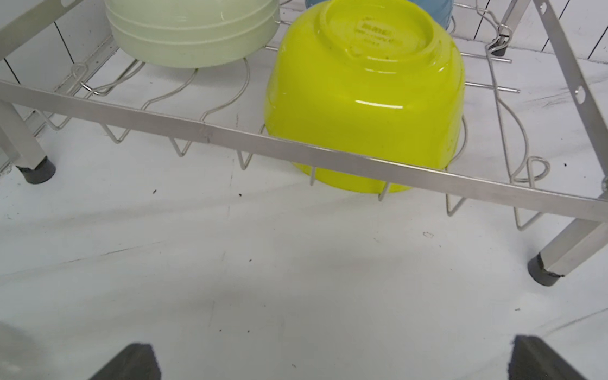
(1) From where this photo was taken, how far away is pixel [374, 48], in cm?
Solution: 16.9
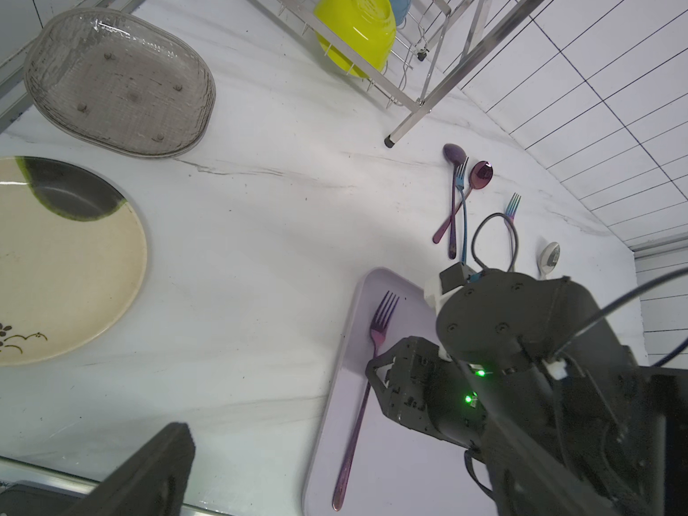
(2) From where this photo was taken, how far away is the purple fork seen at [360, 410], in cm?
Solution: 32.8
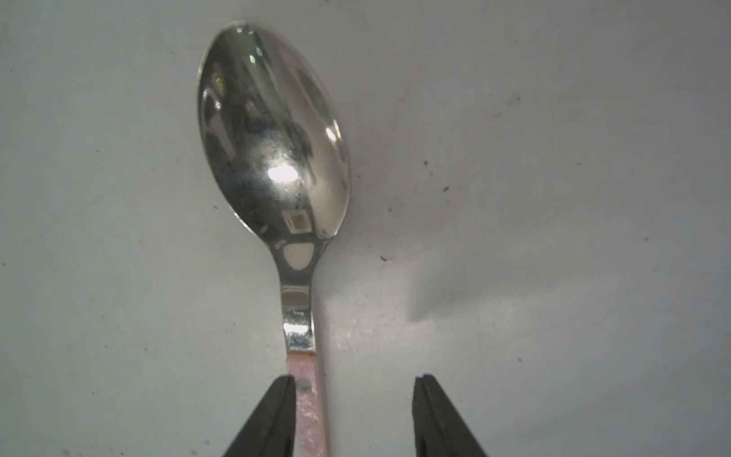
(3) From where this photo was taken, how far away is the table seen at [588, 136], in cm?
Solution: 8.7
